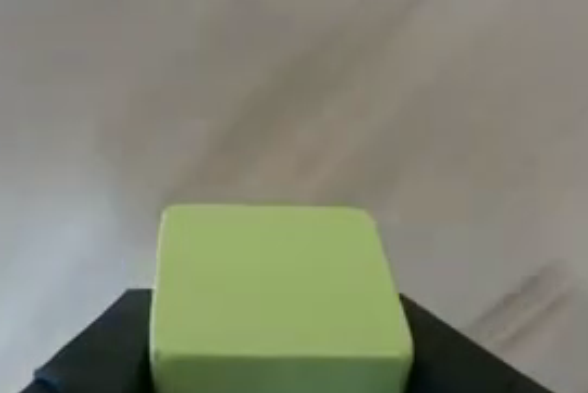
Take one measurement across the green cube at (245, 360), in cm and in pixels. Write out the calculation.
True size ≈ 3.0 cm
Edges: (150, 360), (411, 360)
Size in the image = 411 - 150 = 261 px
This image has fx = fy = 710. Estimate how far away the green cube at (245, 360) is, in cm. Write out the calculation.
Distance = focal length * true size / size in the image = 710 * 3.0 / 261 = 8.2 cm
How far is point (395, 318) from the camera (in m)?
0.084
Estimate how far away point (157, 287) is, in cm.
8.8
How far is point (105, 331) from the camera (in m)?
0.088
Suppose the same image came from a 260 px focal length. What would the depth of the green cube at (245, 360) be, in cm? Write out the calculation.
Distance = focal length * true size / size in the image = 260 * 3.0 / 261 = 3.0 cm
